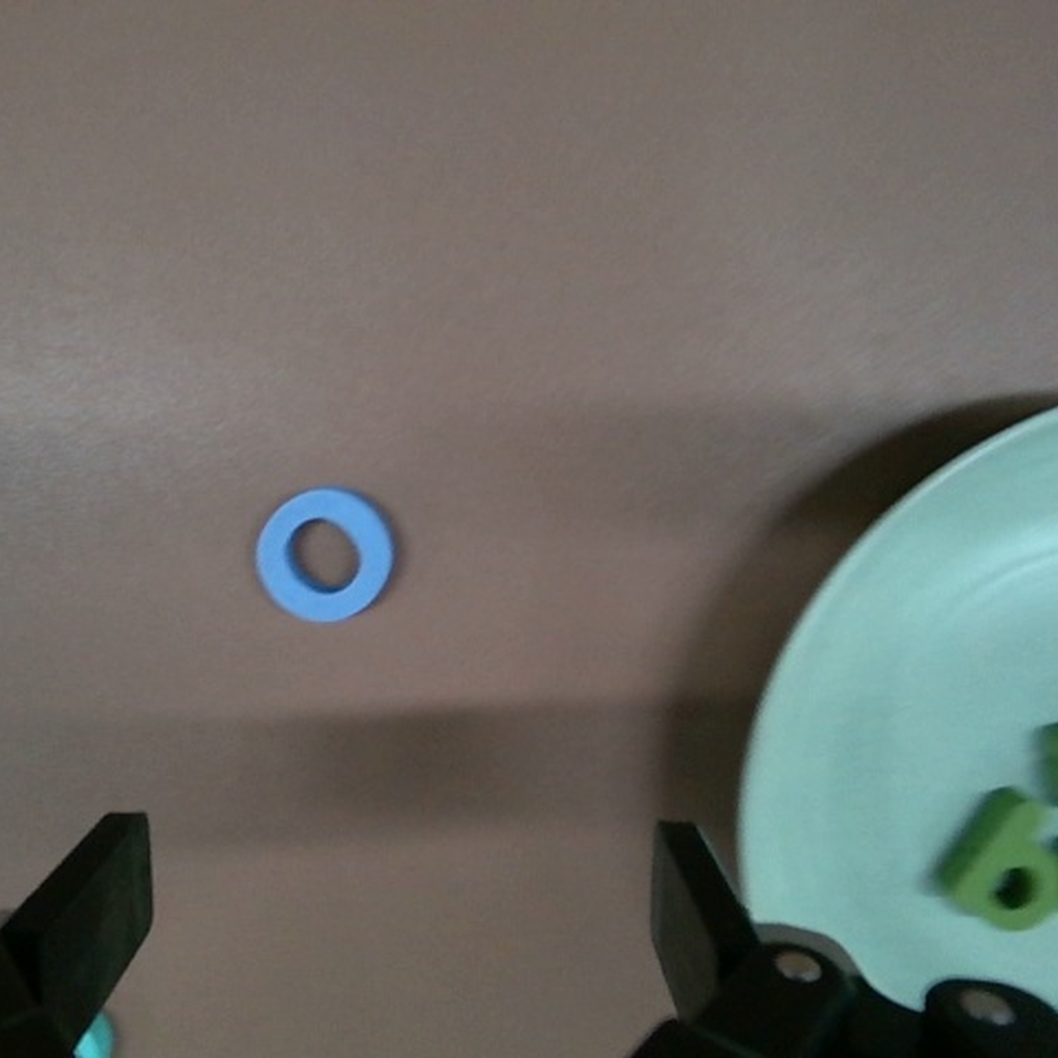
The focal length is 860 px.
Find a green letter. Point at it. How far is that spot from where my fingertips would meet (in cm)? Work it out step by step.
Where the fingertips would meet: at (403, 861), depth ≈ 16.4 cm
Green letter: at (1001, 876), depth ≈ 21.6 cm
Forward = object depth − fingertip depth = 21.6 − 16.4 = 5.2 cm
Right of the fingertips ≈ 14.9 cm
Down from the fingertips ≈ 2.4 cm
Straight-line distance = √(forward² + right² + down²) = √(5.2² + 14.9² + 2.4²) = 16.0 cm
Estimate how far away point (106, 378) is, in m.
0.211
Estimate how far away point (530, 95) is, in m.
0.202
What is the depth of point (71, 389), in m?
0.212
